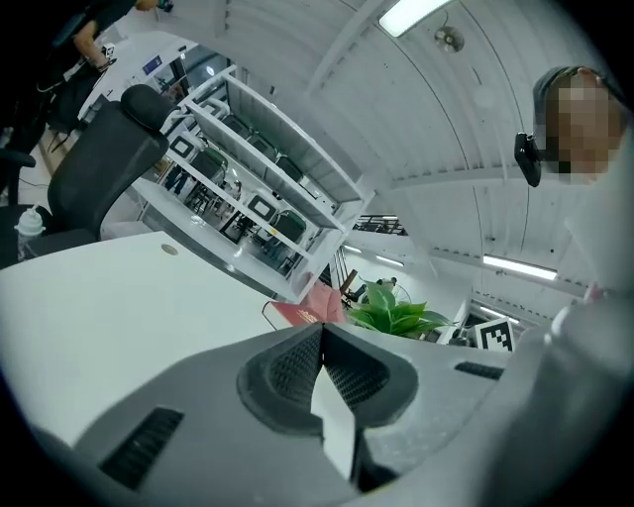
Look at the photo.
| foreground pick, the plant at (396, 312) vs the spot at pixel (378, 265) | the plant at (396, 312) |
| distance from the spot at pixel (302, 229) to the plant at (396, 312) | 1.26m |
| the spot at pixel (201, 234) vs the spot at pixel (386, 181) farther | the spot at pixel (386, 181) |
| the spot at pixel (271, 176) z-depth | 1.30m |
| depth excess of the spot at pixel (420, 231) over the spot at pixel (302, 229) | 1.38m |
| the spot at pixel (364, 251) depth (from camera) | 5.69m |
